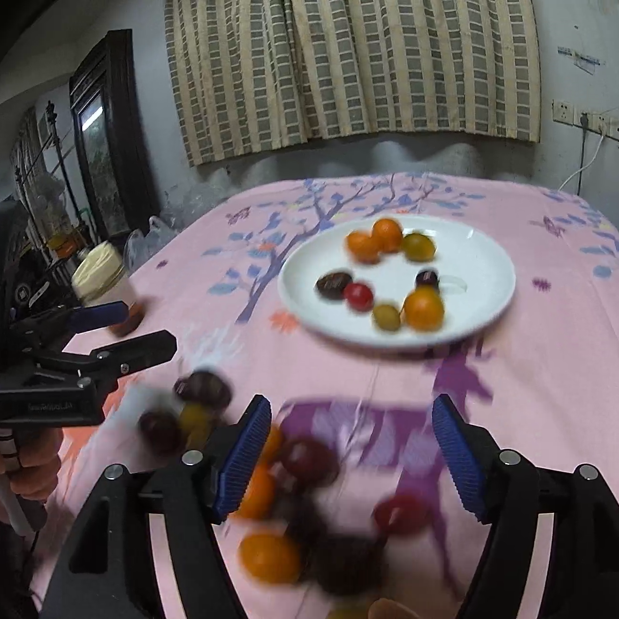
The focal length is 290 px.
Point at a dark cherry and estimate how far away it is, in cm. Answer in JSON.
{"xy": [331, 286], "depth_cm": 29.6}
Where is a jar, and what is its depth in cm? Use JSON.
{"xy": [106, 280], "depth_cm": 27.8}
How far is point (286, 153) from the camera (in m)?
1.03
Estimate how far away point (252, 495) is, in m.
0.14
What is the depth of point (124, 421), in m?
0.22
